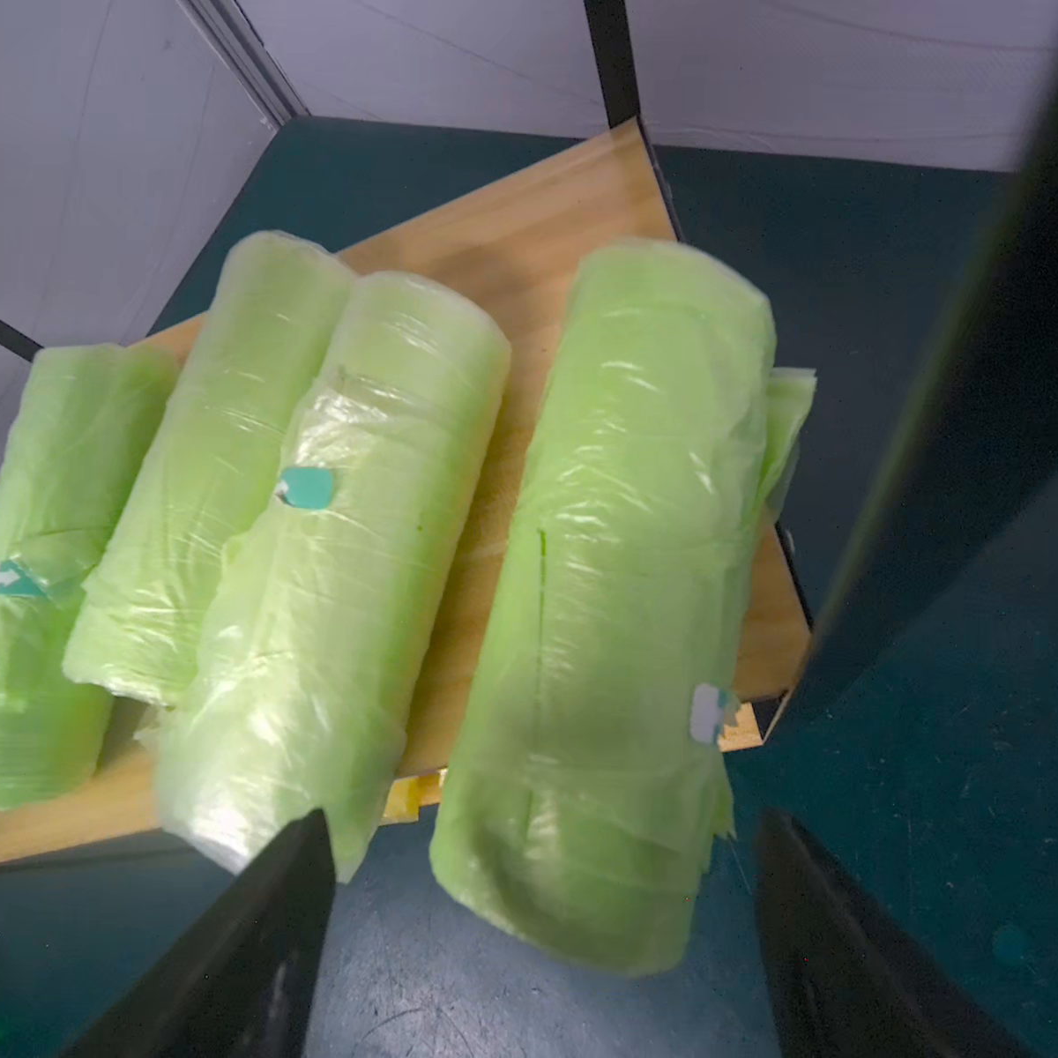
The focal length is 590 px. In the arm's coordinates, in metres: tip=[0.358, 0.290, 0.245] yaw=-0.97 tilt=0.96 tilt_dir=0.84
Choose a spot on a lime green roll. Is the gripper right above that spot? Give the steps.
Lime green roll: pixel (286, 740)
Going straight down, the gripper lands at: (549, 855)
Error right in the picture ≈ -0.059 m
Error up in the picture ≈ 0.021 m
Picture right, in the arm's axes = (cos(yaw), sin(yaw)) = (cos(-0.97), sin(-0.97)) = (0.565, -0.825)
Picture up, in the arm's axes = (-sin(yaw), cos(yaw)) = (0.825, 0.565)
Move = error right × picture right + error up × picture up = -0.059 × (0.565, -0.825) + 0.021 × (0.825, 0.565) = (-0.016, 0.061) m
Goal = tip + move = (0.358, 0.290) + (-0.016, 0.061) = (0.342, 0.351) m
Length of the move = √((-0.016)² + 0.061²) = 0.063 m
Lined up (within 0.02 m)? 0.063 ≥ 0.02, so no
